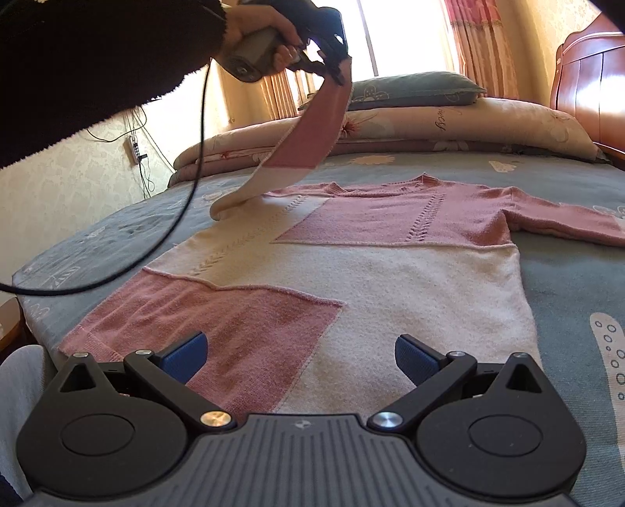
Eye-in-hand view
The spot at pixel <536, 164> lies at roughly 52.6 centimetres from the camera.
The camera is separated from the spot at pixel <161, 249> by 43.3 centimetres.
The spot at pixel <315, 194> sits 50.9 centimetres from the camera.
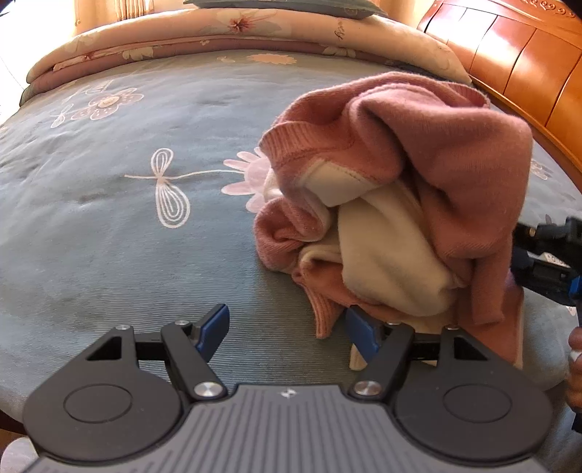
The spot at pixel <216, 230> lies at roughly 23.7 centimetres from the camera.
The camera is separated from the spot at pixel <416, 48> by 65.4 centimetres.
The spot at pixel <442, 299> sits 12.6 centimetres from the camera.
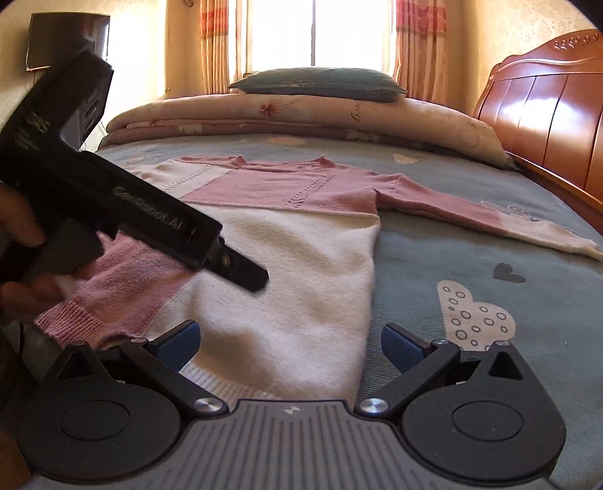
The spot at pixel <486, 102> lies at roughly 109.6 centimetres from the camera.
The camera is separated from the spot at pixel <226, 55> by 210.1 centimetres.
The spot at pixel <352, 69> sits 88.2 centimetres from the camera.
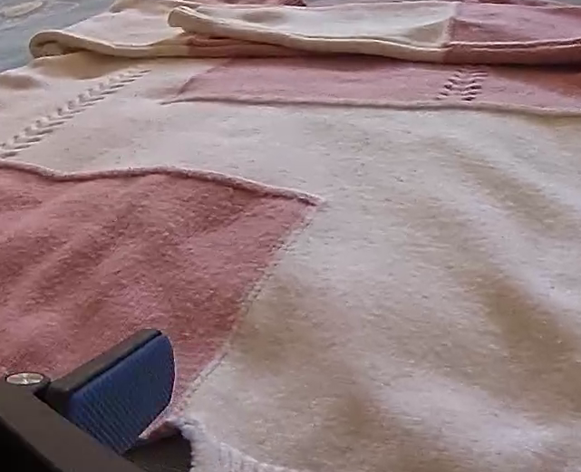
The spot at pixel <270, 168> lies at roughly 28.8 centimetres from the camera.
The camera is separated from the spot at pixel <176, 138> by 33.5 centimetres.
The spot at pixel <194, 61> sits 46.3 centimetres from the camera.
